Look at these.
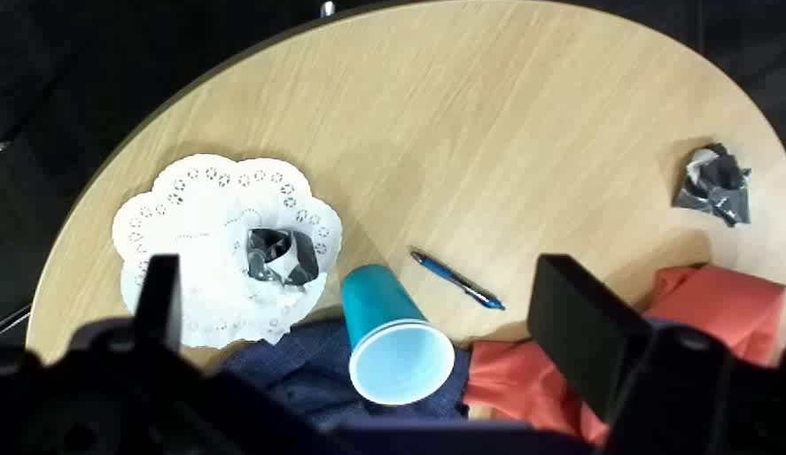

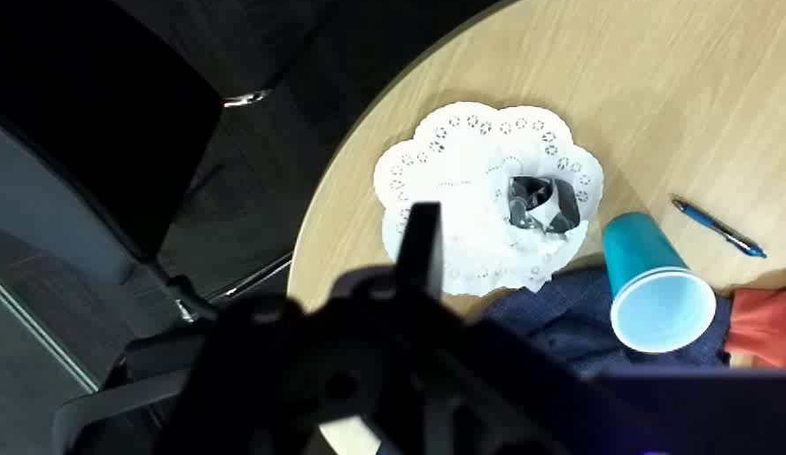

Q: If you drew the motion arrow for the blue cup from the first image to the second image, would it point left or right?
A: right
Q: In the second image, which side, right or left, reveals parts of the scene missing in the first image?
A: left
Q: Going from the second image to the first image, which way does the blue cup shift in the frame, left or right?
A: left
